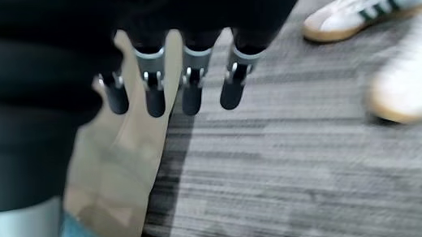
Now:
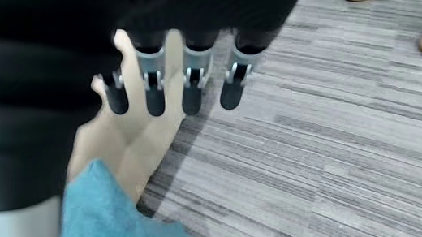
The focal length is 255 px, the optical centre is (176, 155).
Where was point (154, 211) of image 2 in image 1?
[181, 149]
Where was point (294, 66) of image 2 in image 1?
out of view
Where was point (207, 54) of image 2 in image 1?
on the gripper
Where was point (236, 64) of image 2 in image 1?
on the gripper
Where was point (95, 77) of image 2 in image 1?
on the gripper
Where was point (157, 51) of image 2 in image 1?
on the gripper
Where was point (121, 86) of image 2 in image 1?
on the gripper
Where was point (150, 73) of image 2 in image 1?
on the gripper
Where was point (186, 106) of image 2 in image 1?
on the gripper
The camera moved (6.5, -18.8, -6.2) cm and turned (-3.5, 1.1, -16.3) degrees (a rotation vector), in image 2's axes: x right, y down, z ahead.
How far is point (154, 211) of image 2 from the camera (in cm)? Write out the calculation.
Same point in image 1: (181, 149)
Lens distortion: small
Corrected for the turn = (181, 149) rotated by (3.5, -1.1, 16.3) degrees = (180, 135)
Parallax in y = 135 - 211 = -76 px
Pixels from centre = 135 - 155 = -20 px
Depth = (focal length · move down - pixels from centre · move ahead) / parallax = (255 · (-18.8) - (-20) · (-6.2)) / (-76) = (-4794 - 124) / (-76) = -4918 / (-76) = 64.7 cm
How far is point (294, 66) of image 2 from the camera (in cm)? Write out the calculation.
Same point in image 1: out of view, so can't triangulate
Depth ≈ 78.2 cm
